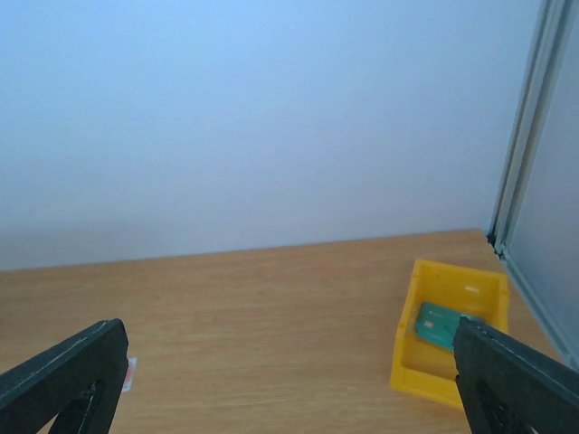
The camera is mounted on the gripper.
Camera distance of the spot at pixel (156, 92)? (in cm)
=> 54 centimetres from the camera.
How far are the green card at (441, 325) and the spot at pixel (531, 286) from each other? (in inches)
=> Just about 8 inches.
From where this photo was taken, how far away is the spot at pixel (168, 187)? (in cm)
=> That's 64 centimetres.
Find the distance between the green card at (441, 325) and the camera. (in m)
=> 0.51 metres.
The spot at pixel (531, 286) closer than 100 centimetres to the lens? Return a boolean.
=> True
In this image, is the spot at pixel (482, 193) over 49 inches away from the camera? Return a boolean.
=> False
